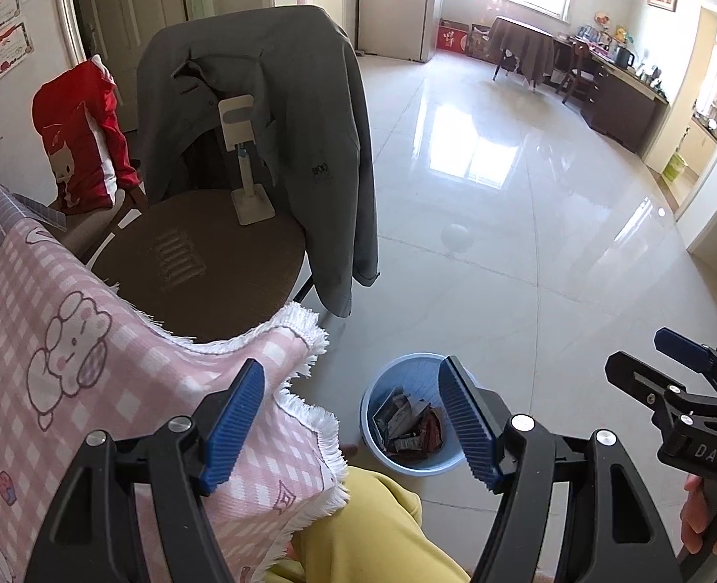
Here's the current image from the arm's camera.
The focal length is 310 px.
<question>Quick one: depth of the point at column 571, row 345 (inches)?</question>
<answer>Around 35.6 inches</answer>
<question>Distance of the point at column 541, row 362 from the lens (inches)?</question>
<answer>Around 34.2 inches</answer>
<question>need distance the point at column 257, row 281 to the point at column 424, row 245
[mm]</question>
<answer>Around 748 millimetres</answer>
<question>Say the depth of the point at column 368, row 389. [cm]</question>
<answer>Around 56.5 centimetres</answer>
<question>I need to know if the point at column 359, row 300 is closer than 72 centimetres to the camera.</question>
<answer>No</answer>
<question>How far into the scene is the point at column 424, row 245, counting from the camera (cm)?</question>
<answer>Around 110.9 centimetres</answer>
